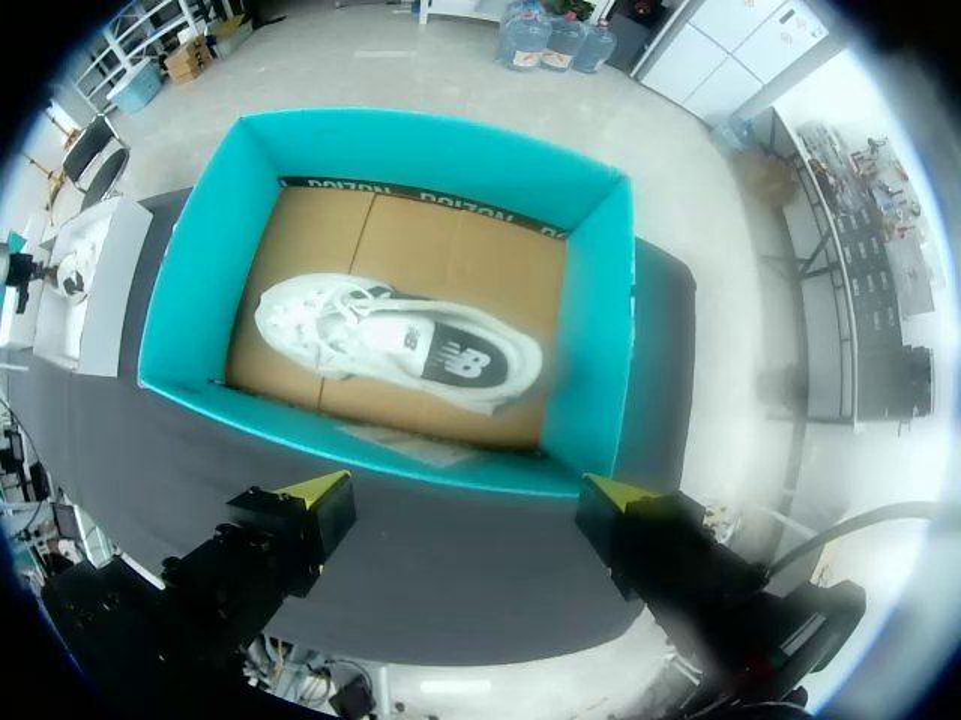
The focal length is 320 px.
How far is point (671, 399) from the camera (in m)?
0.395
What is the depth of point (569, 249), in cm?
36.4
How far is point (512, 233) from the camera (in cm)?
36.9
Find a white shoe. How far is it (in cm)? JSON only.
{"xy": [341, 326], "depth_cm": 25.6}
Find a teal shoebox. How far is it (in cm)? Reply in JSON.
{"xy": [445, 156], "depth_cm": 26.6}
